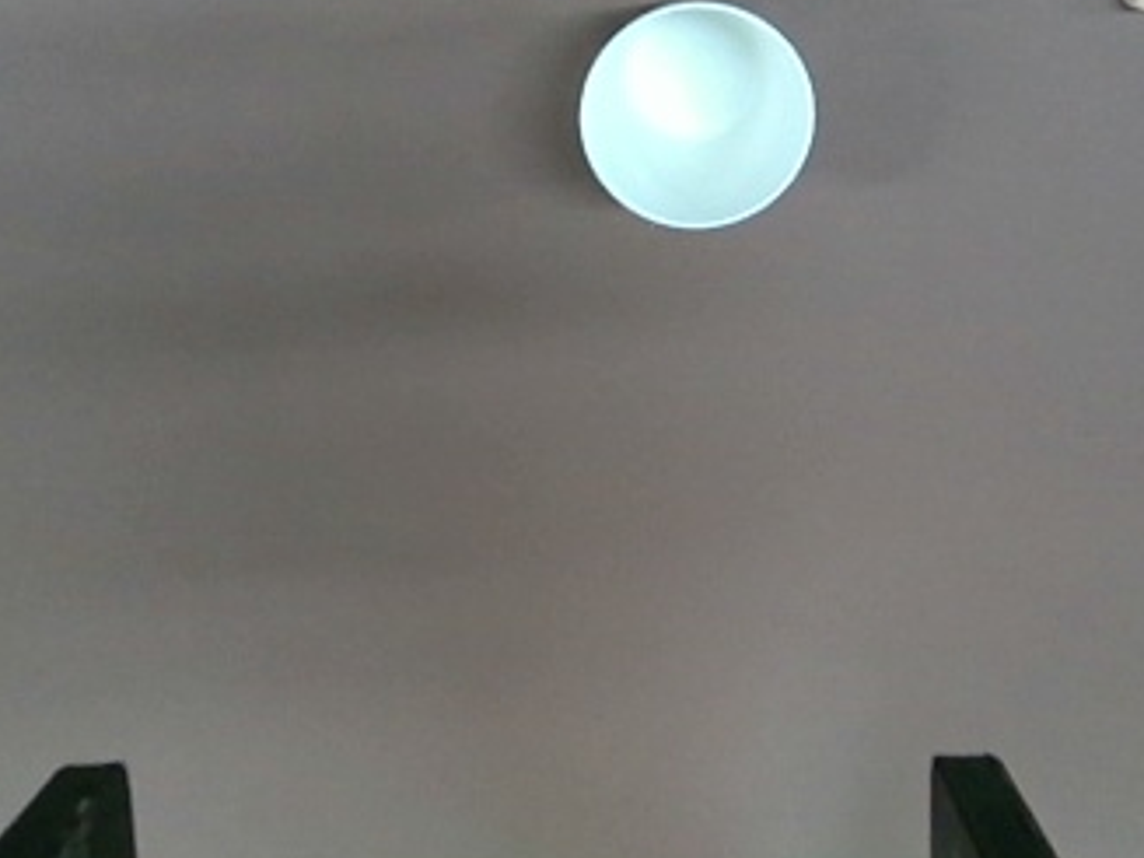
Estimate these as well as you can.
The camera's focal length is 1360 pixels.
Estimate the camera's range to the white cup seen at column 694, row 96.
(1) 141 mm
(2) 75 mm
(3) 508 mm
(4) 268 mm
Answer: (3) 508 mm
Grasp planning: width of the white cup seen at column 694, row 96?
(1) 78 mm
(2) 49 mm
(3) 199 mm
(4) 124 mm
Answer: (1) 78 mm
